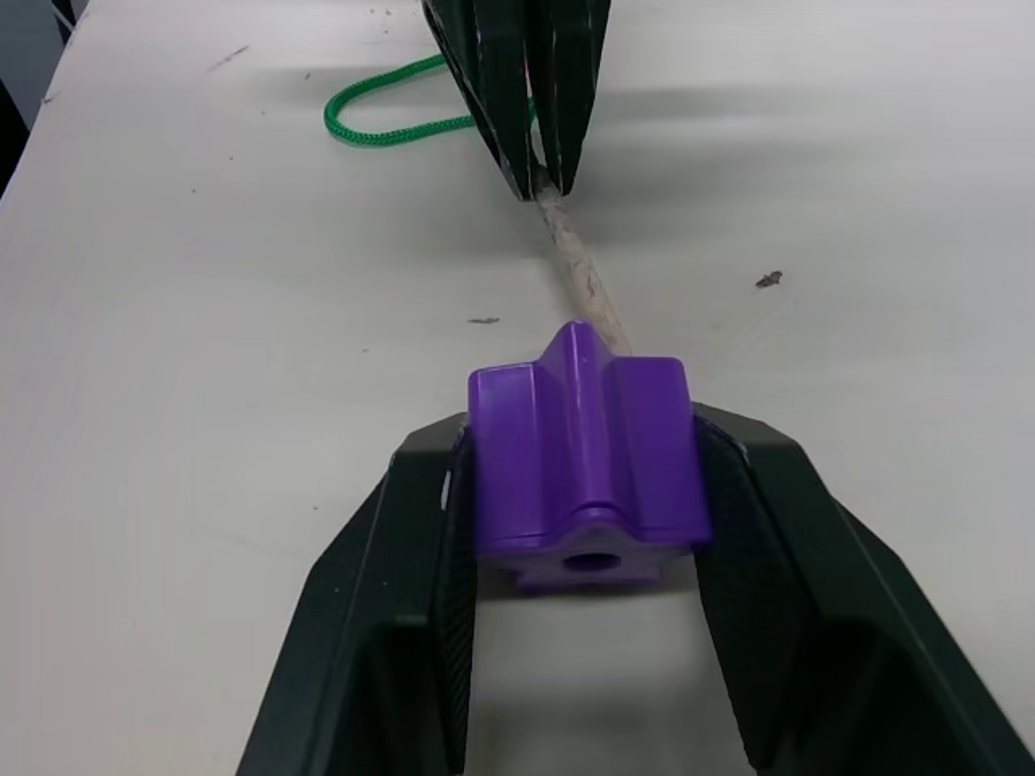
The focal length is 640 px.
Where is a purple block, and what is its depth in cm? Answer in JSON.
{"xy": [587, 472], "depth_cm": 7.4}
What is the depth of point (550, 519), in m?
0.08
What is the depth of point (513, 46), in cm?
10.1
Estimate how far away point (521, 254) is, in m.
0.13
